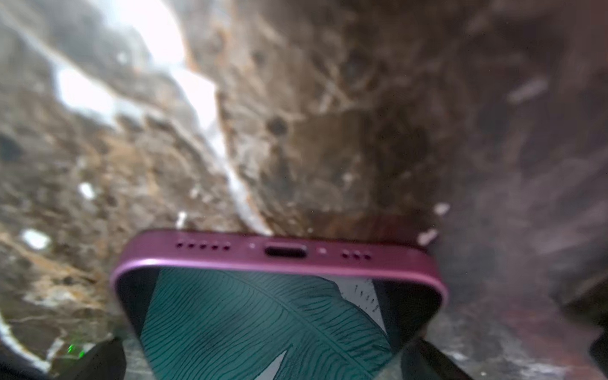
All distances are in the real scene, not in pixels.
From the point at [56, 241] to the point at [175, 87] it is 4.7 cm.
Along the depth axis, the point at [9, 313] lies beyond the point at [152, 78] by 3.7 cm.
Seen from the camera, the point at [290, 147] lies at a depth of 4.6 cm.
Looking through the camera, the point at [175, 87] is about 3.9 cm away.
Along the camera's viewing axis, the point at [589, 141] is 5.1 cm out.
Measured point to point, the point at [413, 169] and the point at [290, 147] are 2.1 cm apart.
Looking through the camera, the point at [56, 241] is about 5.6 cm away.
